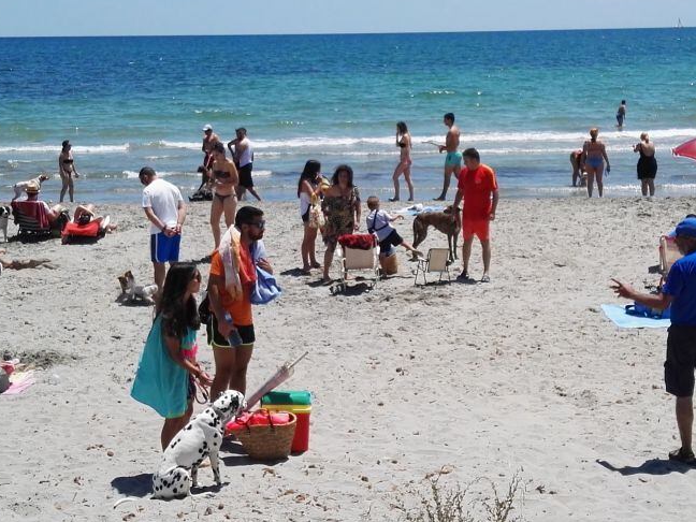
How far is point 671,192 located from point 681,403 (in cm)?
1460

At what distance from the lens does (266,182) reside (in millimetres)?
22246

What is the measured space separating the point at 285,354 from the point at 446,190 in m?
9.15

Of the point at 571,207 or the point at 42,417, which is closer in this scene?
the point at 42,417

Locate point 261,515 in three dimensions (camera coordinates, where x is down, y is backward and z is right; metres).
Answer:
(1.40, -5.66, -0.48)

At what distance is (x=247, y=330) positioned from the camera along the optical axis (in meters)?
6.55

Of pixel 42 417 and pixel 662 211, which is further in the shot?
pixel 662 211

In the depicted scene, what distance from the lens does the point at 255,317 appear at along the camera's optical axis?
9.99 metres

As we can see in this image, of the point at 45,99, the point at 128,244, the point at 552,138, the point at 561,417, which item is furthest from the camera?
the point at 45,99

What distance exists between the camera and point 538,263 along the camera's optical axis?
11845mm

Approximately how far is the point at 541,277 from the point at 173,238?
13.3ft

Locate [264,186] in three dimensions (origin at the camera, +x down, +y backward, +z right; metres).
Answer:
(-1.57, -21.53, -1.75)

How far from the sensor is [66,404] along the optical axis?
775cm

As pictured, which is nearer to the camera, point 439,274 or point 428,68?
point 439,274

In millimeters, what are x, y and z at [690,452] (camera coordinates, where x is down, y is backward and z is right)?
(1184, -6311, 2112)

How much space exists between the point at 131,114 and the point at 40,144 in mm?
7651

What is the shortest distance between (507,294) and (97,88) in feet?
139

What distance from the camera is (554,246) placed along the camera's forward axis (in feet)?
41.6

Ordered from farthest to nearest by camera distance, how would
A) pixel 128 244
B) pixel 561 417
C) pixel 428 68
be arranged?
pixel 428 68 → pixel 128 244 → pixel 561 417

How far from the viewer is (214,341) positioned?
6550 millimetres

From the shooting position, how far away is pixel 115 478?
6294 mm

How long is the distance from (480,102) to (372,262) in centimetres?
3158

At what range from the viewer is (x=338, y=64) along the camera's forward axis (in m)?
71.0
